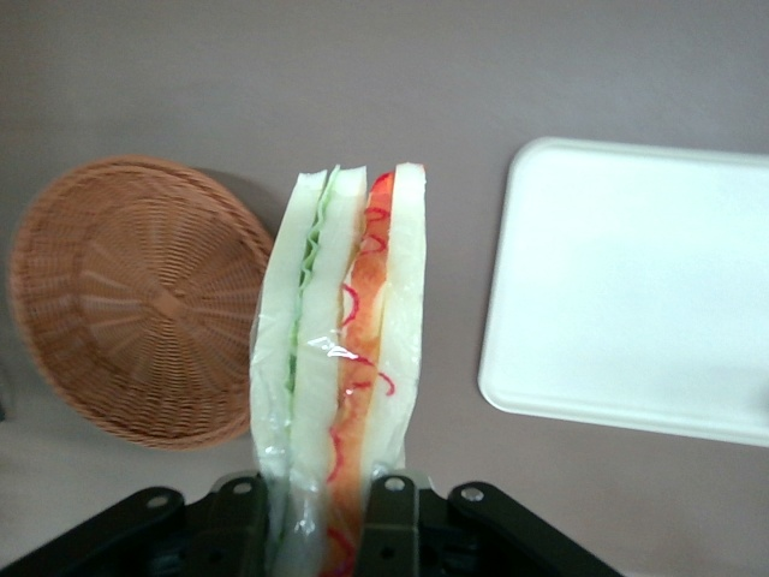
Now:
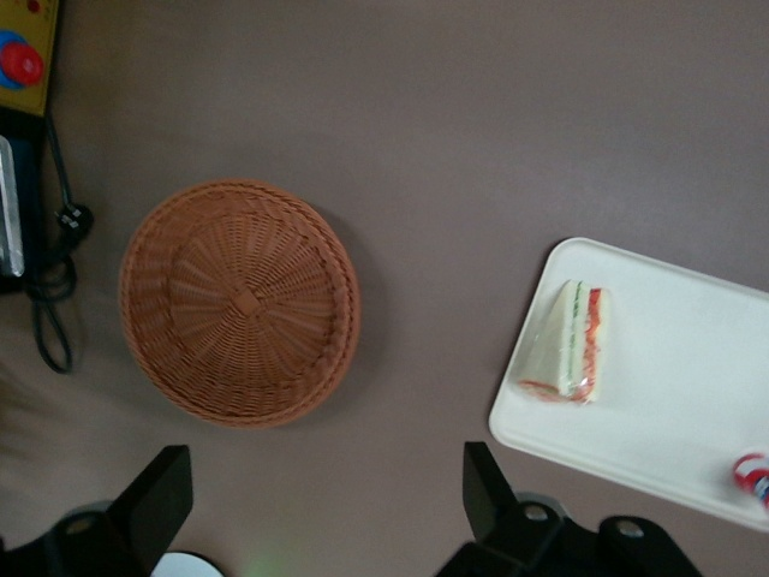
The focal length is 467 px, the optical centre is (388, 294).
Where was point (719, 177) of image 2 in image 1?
[717, 17]
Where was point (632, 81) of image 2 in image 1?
out of view
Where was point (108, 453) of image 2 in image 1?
[73, 497]
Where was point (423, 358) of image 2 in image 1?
hidden
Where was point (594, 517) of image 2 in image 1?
[625, 473]
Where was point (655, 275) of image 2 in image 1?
[651, 169]
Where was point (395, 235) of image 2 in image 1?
hidden
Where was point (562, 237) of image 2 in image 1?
[522, 143]
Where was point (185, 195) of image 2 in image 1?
[53, 191]
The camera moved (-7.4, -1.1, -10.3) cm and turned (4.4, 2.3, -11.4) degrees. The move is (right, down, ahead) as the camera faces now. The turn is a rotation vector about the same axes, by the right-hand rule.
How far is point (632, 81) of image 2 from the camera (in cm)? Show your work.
Same point in image 1: out of view, so can't triangulate
Estimated depth: about 50.2 cm
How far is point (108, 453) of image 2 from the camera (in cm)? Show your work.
Same point in image 1: (73, 497)
Lens distortion: small
Without the rotation = (73, 497) rotated by (-4.4, -2.3, 11.4) degrees = (-6, 474)
Disparity in x = -6 - 108 = -114 px
Pixels from centre = -6 - 388 = -394 px
Depth = (focal length * move right - pixels from centre * move ahead) / disparity = (467 * (-7.4) - (-394) * (-10.3)) / (-114) = (-3455.8 - 4058.2) / (-114) = -7514 / (-114) = 65.9 cm
